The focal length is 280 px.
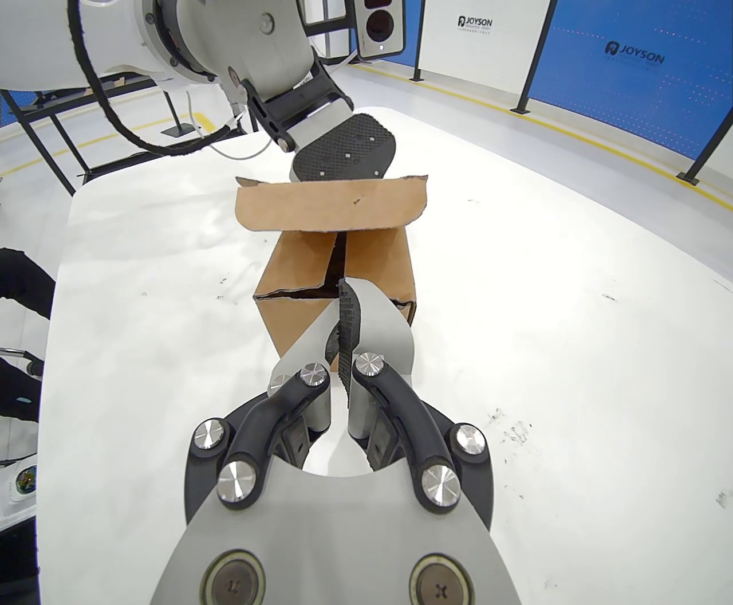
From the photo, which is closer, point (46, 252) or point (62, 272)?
point (62, 272)

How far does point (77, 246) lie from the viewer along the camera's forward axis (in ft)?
1.04

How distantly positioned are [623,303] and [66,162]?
3.19 metres

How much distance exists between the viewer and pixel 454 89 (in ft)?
8.19

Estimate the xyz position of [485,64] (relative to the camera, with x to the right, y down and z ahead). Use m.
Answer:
(1.168, -1.983, 2.186)

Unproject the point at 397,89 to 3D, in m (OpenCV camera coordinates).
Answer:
(0.487, -2.076, 2.648)

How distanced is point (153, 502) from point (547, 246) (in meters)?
0.38

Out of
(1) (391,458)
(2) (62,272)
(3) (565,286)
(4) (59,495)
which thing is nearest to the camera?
(1) (391,458)

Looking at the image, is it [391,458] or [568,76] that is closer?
[391,458]

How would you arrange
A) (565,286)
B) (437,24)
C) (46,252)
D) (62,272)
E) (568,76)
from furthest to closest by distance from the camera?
(437,24)
(568,76)
(46,252)
(62,272)
(565,286)

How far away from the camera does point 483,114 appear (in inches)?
85.69

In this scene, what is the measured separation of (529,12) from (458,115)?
2.705 ft

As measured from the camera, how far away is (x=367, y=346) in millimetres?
95

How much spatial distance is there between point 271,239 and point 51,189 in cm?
264.6

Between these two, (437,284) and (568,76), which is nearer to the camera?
(437,284)

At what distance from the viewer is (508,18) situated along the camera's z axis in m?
1.89

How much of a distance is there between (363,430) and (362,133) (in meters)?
0.15

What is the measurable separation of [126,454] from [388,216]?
0.21 meters

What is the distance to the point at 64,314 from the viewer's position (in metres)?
0.25

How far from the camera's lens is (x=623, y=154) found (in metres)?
1.73

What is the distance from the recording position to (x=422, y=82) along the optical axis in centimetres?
268.9

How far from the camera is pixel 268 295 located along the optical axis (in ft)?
0.42

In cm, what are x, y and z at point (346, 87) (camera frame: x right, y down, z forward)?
(-1.8, -212.7, 271.5)
